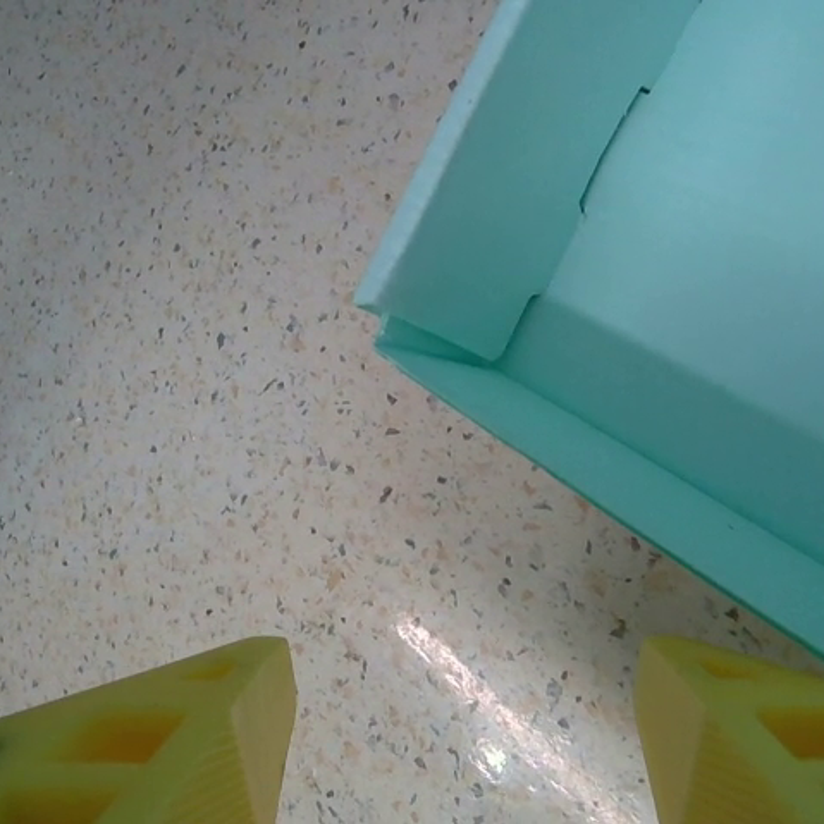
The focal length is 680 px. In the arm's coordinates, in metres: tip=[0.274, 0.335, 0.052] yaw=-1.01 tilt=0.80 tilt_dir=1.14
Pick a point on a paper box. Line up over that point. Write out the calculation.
Paper box: at (761, 258)
Where the gripper would land: (569, 635)
Error right in the image ~ 0.039 m
Error up in the image ~ 0.066 m
Image right, in the arm's axes = (cos(yaw), sin(yaw)) = (cos(-1.01), sin(-1.01)) = (0.532, -0.847)
Image up, in the arm's axes = (-sin(yaw), cos(yaw)) = (0.847, 0.532)
Move = error right * image right + error up * image up = 0.039 * (0.532, -0.847) + 0.066 * (0.847, 0.532) = (0.077, 0.002) m
New position = tip + move = (0.274, 0.335) + (0.077, 0.002) = (0.351, 0.337) m
Length of the move = sqrt(0.077**2 + 0.002**2) = 0.077 m
Lined up before moving (within 0.02 m)? 0.077 >= 0.02, so no
